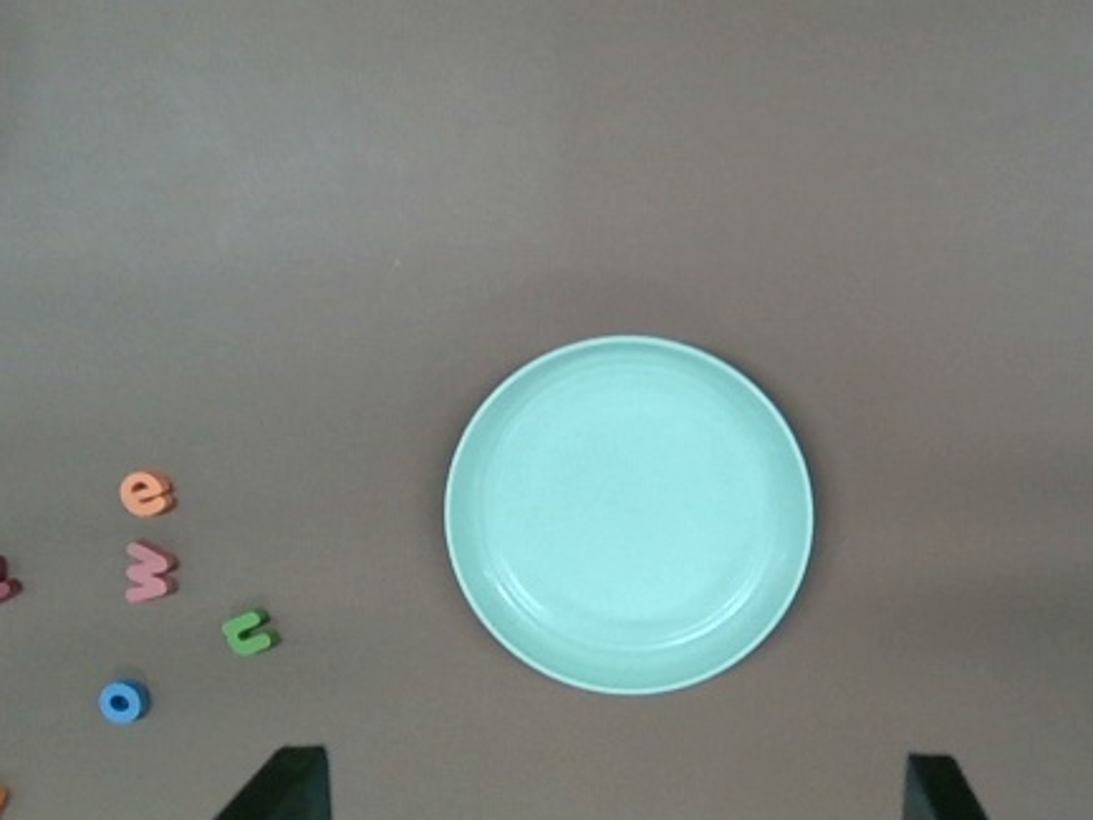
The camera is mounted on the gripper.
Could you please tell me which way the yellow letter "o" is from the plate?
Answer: The "o" is blue; it's to the left.
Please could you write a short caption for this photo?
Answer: Colourful little letters scattered beside an empty turquoise plate.
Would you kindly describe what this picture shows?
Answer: An empty mint-green plate sits on a grey-brown surface, with several small colourful letters to its left and two dark gripper fingers at the bottom edge.
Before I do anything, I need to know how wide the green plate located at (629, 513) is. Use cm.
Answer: 20.0
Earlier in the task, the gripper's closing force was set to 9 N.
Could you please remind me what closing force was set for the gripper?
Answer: The gripper's closing force was set to 9 N.
